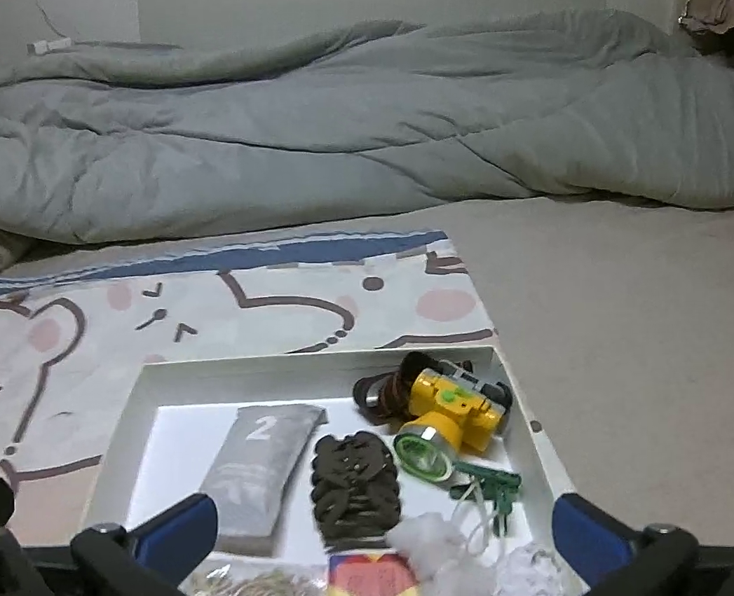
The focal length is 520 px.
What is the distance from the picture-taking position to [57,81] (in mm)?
838

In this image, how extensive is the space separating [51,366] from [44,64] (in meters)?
0.718

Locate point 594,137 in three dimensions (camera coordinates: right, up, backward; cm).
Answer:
(38.4, 28.8, -81.6)

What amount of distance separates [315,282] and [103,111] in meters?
0.569

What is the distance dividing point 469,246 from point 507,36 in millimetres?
590

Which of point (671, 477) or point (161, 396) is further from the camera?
point (161, 396)

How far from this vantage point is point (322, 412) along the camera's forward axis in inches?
17.21

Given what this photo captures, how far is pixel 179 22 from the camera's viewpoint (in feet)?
3.527

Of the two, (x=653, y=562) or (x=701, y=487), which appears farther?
(x=701, y=487)

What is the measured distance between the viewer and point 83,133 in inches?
31.06

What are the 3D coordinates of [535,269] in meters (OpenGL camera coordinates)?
(0.222, 0.041, -0.670)

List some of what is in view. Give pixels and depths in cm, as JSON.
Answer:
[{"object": "white tray", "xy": [126, 416], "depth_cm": 39.4}, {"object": "grey pouch", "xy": [259, 472], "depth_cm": 36.5}]

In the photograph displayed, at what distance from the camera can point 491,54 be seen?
0.978 metres

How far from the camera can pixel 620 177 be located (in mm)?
822

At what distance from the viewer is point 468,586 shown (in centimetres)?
26.9

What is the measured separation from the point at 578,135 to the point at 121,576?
0.906 meters

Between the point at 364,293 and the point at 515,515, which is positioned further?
the point at 364,293

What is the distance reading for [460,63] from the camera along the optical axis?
96.9 centimetres
